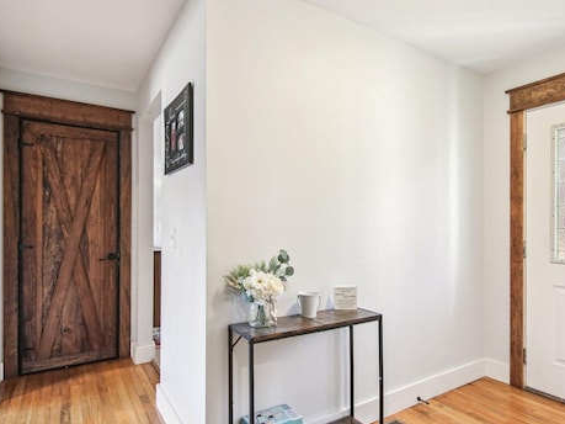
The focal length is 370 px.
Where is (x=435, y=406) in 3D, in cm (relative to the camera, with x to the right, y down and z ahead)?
(107, 135, 250)

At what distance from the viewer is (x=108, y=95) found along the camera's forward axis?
3420mm

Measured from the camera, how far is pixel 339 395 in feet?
7.09

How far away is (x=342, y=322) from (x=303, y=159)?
0.91 m

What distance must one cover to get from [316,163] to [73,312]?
104 inches

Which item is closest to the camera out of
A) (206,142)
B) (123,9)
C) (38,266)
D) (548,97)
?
(206,142)

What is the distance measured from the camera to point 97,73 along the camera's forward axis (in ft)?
10.2

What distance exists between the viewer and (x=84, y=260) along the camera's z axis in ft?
10.9

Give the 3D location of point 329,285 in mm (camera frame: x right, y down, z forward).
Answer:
(278, 437, 2157)

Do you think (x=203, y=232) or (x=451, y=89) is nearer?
(x=203, y=232)

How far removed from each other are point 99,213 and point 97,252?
35 centimetres

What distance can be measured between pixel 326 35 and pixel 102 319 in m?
3.06

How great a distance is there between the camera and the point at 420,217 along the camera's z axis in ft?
8.63

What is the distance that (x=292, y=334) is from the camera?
66.9 inches

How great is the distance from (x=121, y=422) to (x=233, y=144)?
1.91m

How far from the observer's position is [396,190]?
2507 millimetres

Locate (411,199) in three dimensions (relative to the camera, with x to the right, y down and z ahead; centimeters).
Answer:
(92, -9, 259)

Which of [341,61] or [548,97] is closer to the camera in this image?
[341,61]

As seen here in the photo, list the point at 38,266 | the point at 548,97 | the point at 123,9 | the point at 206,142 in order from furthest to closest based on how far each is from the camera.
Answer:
1. the point at 38,266
2. the point at 548,97
3. the point at 123,9
4. the point at 206,142

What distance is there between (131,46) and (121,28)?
23cm

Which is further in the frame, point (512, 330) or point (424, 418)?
point (512, 330)

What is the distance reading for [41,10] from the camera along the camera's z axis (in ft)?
7.28

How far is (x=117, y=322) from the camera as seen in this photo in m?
3.44
